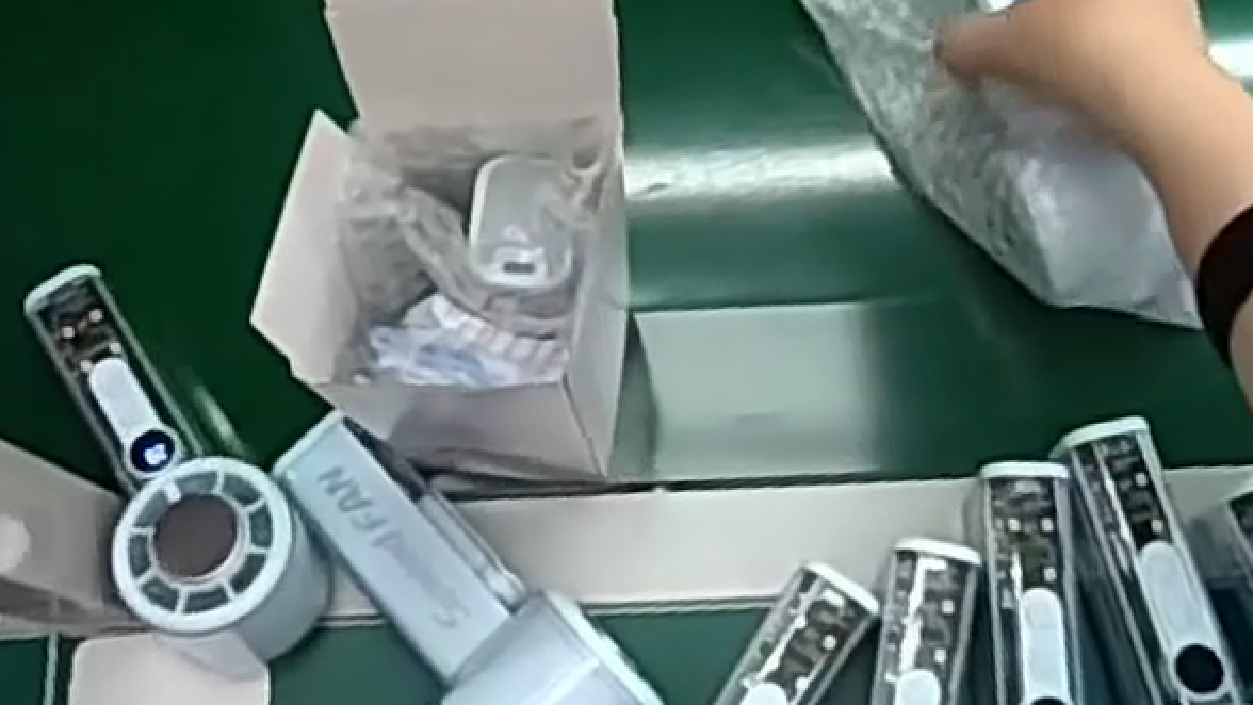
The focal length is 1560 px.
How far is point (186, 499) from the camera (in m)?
0.514
